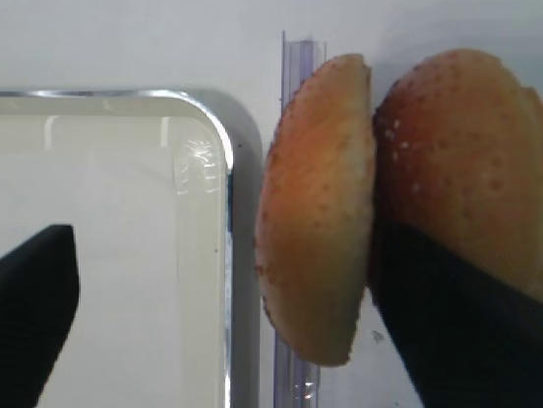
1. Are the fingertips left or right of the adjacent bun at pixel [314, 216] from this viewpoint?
Left.
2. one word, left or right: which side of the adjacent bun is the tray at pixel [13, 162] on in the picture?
Left.
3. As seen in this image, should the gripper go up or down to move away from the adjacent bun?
Down.
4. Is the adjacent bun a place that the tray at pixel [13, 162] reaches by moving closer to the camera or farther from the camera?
Closer.
